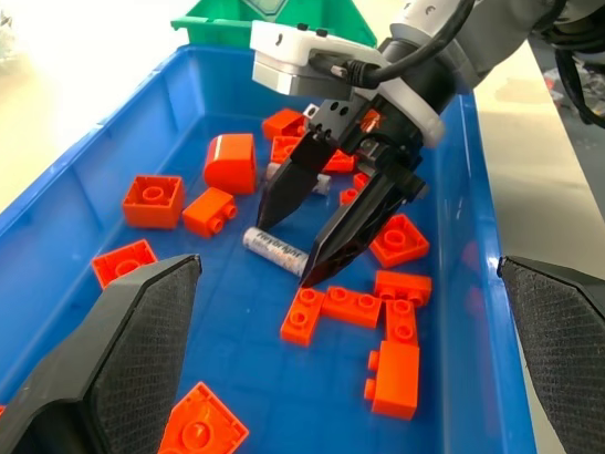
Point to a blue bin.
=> x=486, y=300
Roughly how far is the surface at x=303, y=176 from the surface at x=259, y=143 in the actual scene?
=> The surface at x=259, y=143 lies at a distance from the surface at x=303, y=176 of about 0.093 meters.
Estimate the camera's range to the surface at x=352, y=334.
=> Measured from the camera, the surface at x=352, y=334 is 0.227 meters away.
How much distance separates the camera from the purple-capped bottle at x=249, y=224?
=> I don't see the purple-capped bottle anywhere in the frame.
